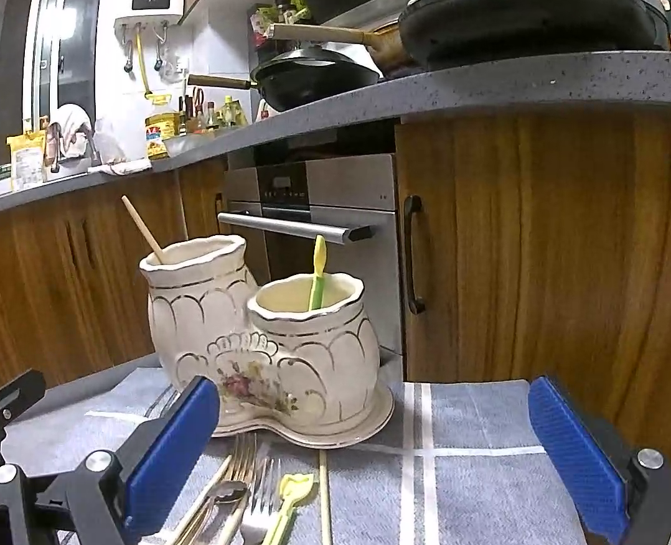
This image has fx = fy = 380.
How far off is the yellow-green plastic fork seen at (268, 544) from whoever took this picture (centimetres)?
18.2
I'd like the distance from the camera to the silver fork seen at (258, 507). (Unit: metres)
0.217
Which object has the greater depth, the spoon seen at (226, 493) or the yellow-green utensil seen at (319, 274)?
yellow-green utensil
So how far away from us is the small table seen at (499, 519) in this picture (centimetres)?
18.1
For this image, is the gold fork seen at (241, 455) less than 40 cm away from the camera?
yes
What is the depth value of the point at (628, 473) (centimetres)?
5.6
